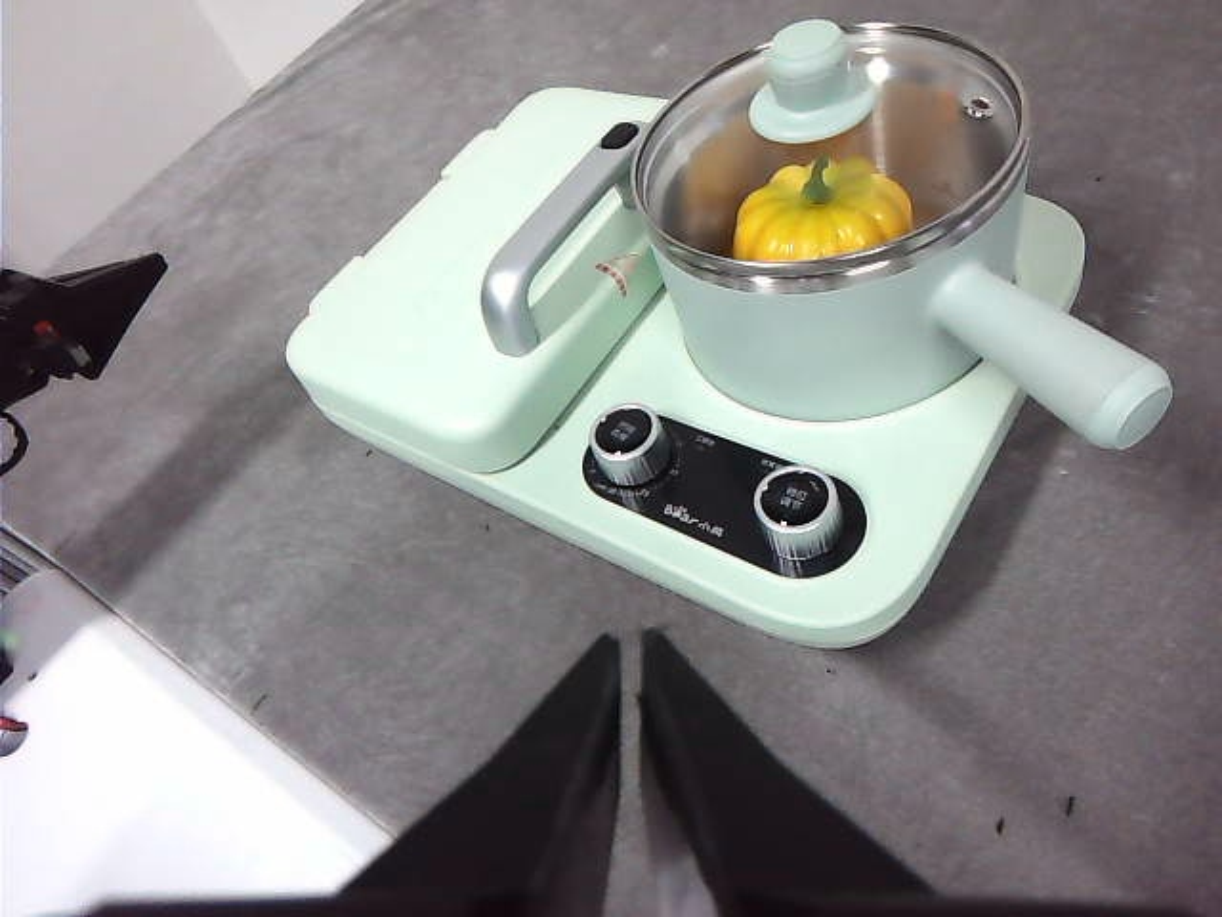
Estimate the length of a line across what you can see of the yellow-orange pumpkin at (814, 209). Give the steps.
Actual size ≈ 7.6 cm
Edge pixels: (736, 223), (908, 194)
Size in pixels = √((908 − 736)² + (223 − 194)²) = 174 px
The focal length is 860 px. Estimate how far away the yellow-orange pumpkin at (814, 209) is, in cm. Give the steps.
Distance = focal length × actual size / size in pixels = 860 × 7.6 / 174 = 37.6 cm
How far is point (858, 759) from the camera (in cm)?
34.3
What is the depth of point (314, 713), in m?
0.429
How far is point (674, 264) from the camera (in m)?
0.353
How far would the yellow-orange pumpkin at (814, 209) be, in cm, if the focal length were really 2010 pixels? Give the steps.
Distance = focal length × actual size / size in pixels = 2010 × 7.6 / 174 = 87.8 cm
